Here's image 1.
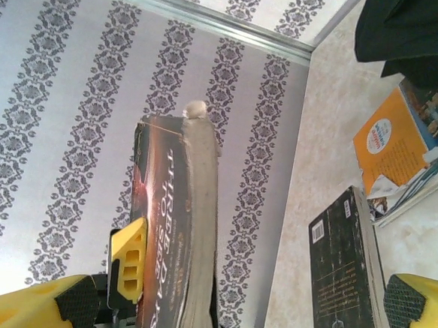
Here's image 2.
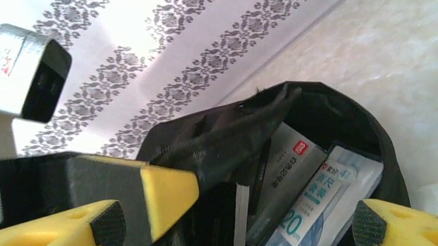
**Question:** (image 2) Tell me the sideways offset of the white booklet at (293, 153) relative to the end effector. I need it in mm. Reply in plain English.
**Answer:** Estimate: 57 millimetres right.

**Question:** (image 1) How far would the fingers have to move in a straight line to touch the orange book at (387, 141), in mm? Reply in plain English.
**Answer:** 356 millimetres away.

